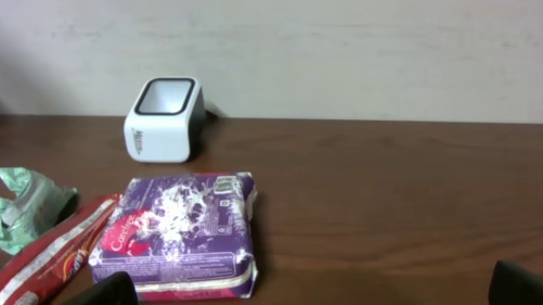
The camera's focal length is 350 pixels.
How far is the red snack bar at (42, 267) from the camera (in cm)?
30.3
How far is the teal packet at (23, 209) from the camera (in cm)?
35.0
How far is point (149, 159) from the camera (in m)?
0.478
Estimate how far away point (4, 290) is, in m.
0.267
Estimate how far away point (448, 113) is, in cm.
58.7
